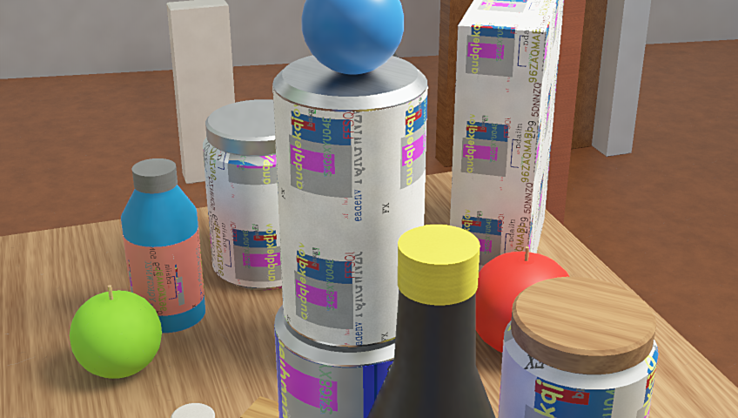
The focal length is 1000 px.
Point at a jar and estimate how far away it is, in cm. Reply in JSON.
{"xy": [578, 352], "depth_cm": 49.3}
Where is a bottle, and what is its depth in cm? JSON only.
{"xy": [164, 246], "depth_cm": 69.1}
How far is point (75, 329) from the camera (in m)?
0.653
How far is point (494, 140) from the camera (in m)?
0.693
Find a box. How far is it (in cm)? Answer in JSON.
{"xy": [504, 122], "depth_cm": 68.5}
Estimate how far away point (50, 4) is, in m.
3.787
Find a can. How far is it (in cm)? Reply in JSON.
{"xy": [347, 195], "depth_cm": 41.5}
